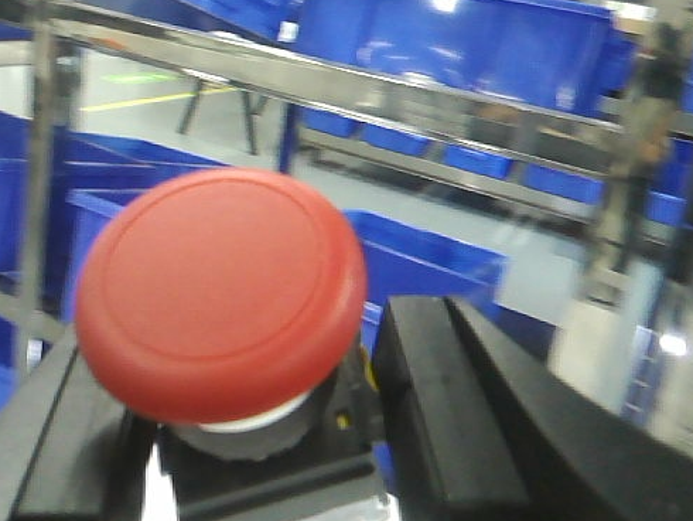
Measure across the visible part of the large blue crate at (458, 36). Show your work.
Real span ≈ 44.1 cm
Edge pixels: (302, 9), (600, 62)
Span in pixels = √((600 − 302)² + (62 − 9)²) = 303 px
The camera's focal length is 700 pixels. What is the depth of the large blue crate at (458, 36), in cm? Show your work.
Distance = focal length × real span / span in pixels = 700 × 44.1 / 303 = 101.9 cm
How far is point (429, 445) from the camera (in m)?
0.081
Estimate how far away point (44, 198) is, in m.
0.896
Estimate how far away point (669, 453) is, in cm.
7.2
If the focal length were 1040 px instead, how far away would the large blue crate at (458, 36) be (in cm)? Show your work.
Distance = focal length × real span / span in pixels = 1040 × 44.1 / 303 = 151.4 cm
